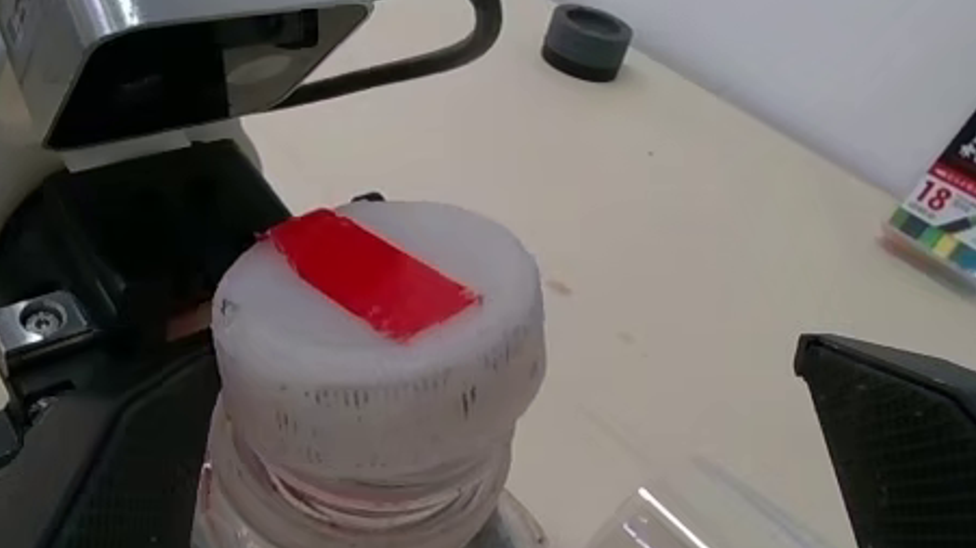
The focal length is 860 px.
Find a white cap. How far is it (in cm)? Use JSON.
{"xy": [379, 330], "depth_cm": 9.6}
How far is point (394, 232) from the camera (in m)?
0.11
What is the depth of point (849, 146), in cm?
64.9
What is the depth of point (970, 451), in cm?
7.3
